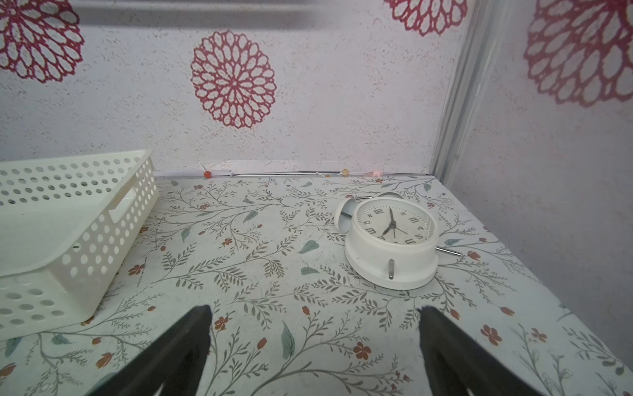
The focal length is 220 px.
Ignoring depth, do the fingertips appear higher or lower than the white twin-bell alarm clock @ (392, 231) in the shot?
lower
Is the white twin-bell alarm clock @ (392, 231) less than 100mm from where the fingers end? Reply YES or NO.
NO
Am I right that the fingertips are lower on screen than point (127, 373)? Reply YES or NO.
NO
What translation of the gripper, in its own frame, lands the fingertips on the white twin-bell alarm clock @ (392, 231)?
right by 95mm, down by 72mm and forward by 162mm
